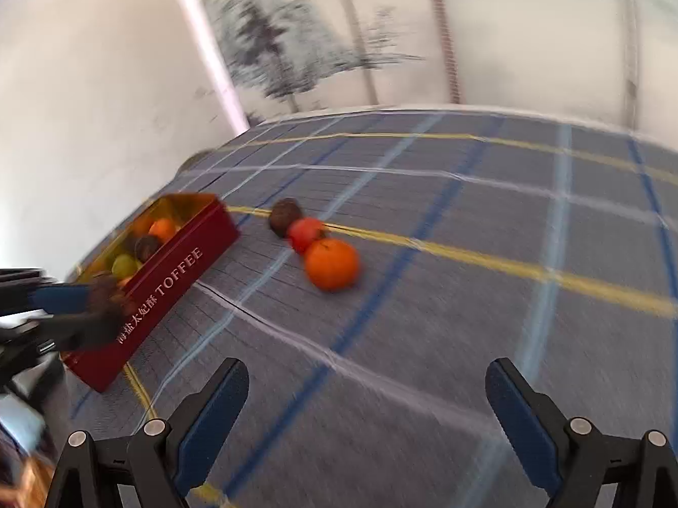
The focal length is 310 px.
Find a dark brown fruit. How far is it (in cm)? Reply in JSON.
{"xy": [285, 212], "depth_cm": 27.7}
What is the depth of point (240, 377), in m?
0.10
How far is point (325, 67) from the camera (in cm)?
112.8
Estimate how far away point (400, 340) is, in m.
0.18
